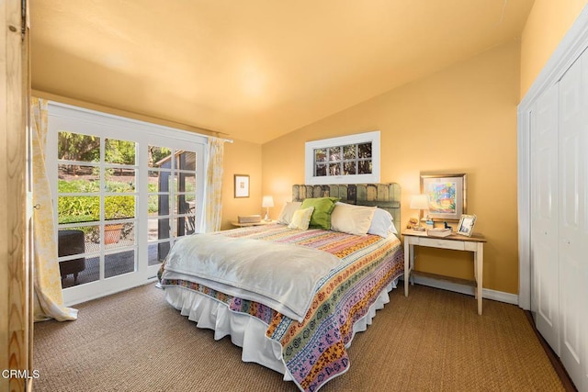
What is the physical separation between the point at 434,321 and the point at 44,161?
3878mm

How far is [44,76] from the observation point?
90.4 inches

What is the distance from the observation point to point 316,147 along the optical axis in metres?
4.23

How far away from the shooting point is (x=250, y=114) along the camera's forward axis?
3.70m

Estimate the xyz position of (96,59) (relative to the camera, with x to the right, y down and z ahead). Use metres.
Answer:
(-1.69, -1.18, 2.21)

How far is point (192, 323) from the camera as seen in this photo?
2.33 meters

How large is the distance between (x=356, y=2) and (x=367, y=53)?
70cm

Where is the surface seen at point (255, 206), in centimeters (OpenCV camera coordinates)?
(-71, 19, 483)

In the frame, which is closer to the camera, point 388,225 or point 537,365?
point 537,365

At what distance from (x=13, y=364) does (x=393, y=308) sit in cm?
273

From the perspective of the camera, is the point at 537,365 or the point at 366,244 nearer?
the point at 537,365

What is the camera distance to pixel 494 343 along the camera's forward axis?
2029 millimetres

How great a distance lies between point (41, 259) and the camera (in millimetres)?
2355

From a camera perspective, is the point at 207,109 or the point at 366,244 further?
the point at 207,109

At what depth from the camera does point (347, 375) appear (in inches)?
66.8

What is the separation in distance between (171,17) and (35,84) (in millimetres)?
1551

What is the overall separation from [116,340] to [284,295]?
154 centimetres

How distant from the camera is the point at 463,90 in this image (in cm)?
304

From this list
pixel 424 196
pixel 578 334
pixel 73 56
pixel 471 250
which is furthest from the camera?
pixel 424 196

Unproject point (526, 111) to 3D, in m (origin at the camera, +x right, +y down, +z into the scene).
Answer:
(2.31, -0.84, 2.55)

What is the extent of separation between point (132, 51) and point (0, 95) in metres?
1.87

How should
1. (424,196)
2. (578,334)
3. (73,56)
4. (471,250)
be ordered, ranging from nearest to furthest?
(578,334) → (73,56) → (471,250) → (424,196)

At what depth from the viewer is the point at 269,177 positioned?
4801 mm
